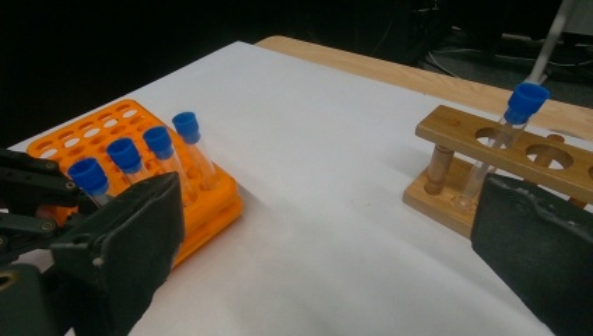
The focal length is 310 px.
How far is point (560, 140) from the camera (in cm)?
20.3
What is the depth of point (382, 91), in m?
0.413
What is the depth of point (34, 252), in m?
0.180
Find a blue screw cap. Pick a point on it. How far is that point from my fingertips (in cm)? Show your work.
Where the fingertips would meet: pixel (320, 185), depth: about 11.2 cm
Blue screw cap: pixel (183, 121), depth: about 20.9 cm
Ahead = object depth - fingertip depth = 20.9 - 11.2 = 9.7 cm
Right of the fingertips: about -8.6 cm
Down from the fingertips: about -3.9 cm
Total distance = sqrt(ahead^2 + right^2 + down^2) = sqrt(9.7^2 + (-8.6)^2 + (-3.9)^2) = 13.5 cm
